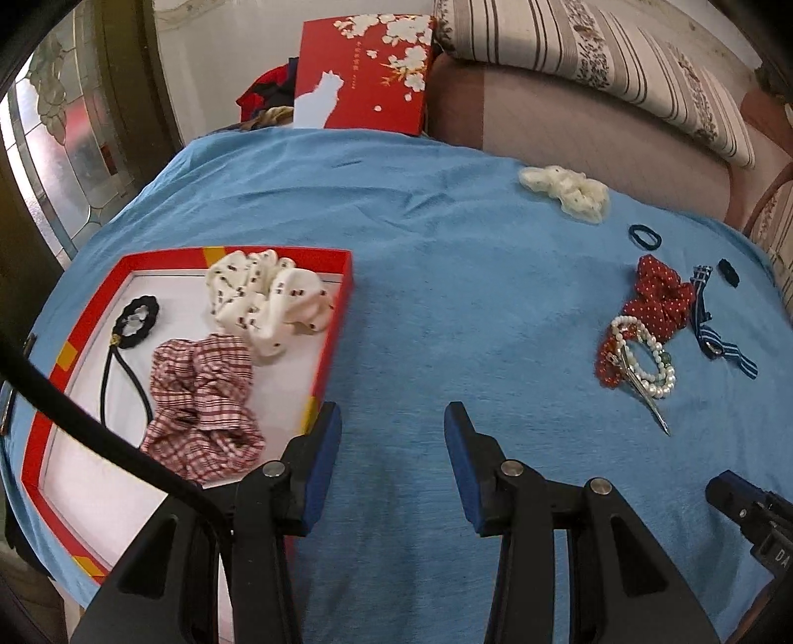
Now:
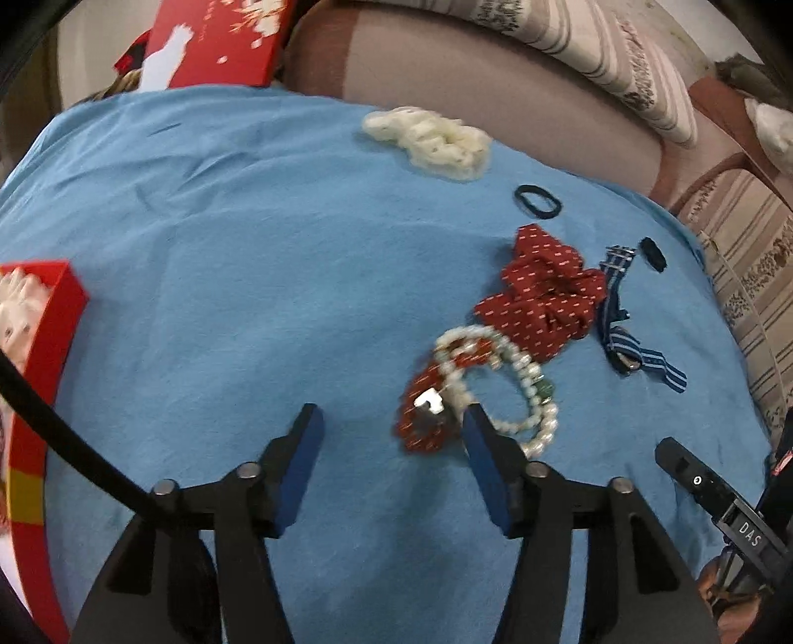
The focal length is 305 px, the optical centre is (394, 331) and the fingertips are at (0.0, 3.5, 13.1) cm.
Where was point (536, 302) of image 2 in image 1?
[657, 303]
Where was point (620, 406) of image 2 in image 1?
[710, 380]
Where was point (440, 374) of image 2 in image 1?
[616, 341]
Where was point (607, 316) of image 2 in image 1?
[697, 315]
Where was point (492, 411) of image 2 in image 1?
[641, 366]
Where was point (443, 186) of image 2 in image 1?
[585, 227]
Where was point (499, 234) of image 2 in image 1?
[626, 262]
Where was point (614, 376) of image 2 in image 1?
[705, 359]
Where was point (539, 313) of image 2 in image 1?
[659, 309]
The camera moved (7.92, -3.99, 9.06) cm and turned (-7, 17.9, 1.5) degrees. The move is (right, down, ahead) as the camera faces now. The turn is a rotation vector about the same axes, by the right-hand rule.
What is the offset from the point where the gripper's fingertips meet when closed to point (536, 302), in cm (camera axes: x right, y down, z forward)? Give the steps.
Same point in image 1: (657, 303)
Lens distortion: too large to triangulate
Depth by eye ~ 15.1 cm
Right of the camera ~ 7.6 cm
Down from the camera ~ -1.6 cm
From the fingertips = (right, down, depth) - fingertips = (7.6, -1.6, 15.1) - (0.0, 3.5, 13.1) = (7.6, -5.1, 2.0) cm
Between the fingers? no
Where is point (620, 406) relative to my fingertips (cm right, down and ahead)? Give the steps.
Same point in image 1: (710, 380)
Lens distortion: large, but it has little effect on this depth
Without the rotation = (710, 380) rotated by (7, -17.9, -1.5) degrees = (556, 330)
Disparity in y = 330 - 406 = -76 px
Pixels from centre = 330 - 331 = -1 px
Depth = (focal length * move down - pixels from centre * move ahead) / disparity = (305 * (-3.99) - (-1) * 9.06) / (-76) = (-1216.95 - (-9.06)) / (-76) = -1207.89 / (-76) = 15.9 cm
Right of the camera ~ 15.2 cm
Down from the camera ~ 5.0 cm
From the fingertips = (right, down, depth) - fingertips = (15.2, 5.0, 15.9) - (0.0, 3.5, 13.1) = (15.2, 1.5, 2.8) cm
Between the fingers? no
